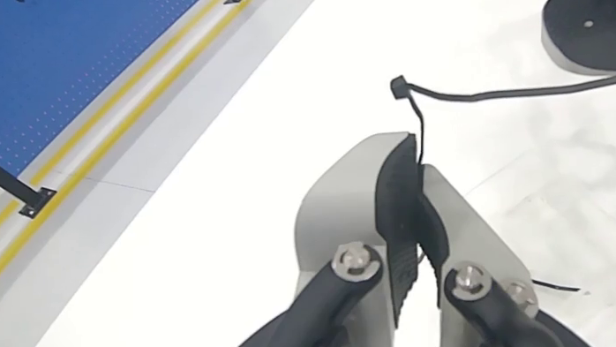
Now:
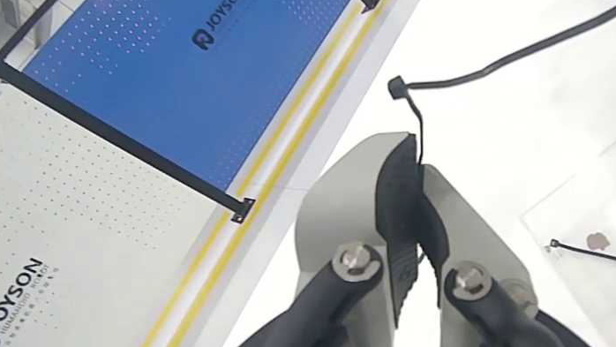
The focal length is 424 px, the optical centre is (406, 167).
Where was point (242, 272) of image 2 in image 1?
[32, 279]
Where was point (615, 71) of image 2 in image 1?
[496, 109]
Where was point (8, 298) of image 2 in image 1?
out of view
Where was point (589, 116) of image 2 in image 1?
[473, 145]
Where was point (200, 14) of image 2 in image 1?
out of view
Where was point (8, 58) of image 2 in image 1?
out of view
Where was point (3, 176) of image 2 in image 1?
out of view
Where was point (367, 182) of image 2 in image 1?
moved
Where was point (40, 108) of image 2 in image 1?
out of view
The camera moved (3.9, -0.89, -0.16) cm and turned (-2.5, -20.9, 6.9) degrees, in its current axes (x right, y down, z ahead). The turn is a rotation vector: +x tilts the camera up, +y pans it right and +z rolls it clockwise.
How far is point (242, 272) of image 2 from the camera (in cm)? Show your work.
Match in image 1: (32, 279)
Lens distortion: too large to triangulate
Estimated depth ~ 184.9 cm
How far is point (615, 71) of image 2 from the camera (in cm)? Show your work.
Match in image 1: (496, 109)
Lens distortion: small
Without the rotation = (496, 109) rotated by (2.5, 20.9, -6.9) degrees = (670, 56)
Shift in x = 670 - 615 = 55 px
Pixels from centre = 670 - 406 = 264 px
Depth = (focal length * move right - pixels from centre * move ahead) / shift = (424 * 3.9 - 264 * (-0.16)) / 55 = (1653.6 - (-42.24)) / 55 = 1695.84 / 55 = 30.8 cm
